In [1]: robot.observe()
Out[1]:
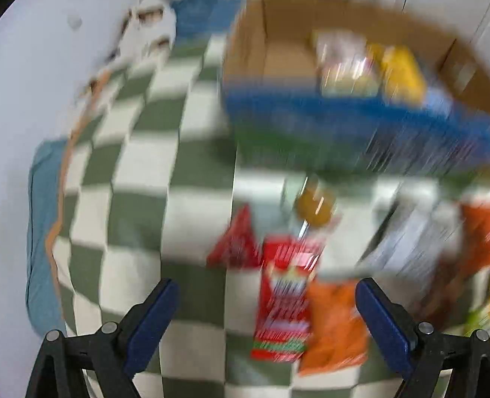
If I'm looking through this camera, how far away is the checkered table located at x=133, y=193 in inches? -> 9.3
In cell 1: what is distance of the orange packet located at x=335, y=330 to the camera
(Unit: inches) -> 6.8
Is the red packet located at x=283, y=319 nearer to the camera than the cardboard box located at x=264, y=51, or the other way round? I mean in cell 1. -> red packet
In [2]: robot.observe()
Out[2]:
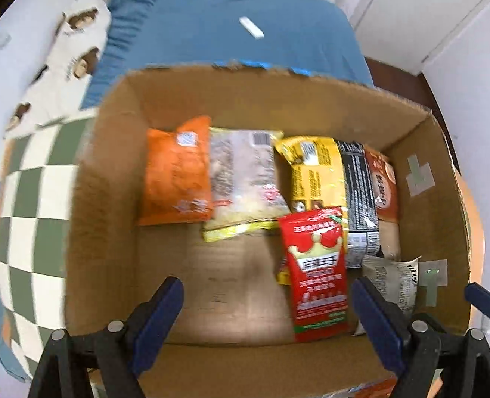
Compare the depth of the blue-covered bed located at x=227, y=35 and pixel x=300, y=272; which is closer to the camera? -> pixel x=300, y=272
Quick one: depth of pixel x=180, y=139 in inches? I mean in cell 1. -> 9.8
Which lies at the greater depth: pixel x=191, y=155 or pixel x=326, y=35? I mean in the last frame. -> pixel x=326, y=35
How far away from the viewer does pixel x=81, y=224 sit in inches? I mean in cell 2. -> 5.0
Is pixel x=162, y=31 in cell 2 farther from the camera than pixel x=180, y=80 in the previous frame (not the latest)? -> yes
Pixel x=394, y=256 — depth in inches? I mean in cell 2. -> 9.0
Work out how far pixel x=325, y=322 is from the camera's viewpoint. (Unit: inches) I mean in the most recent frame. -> 7.8
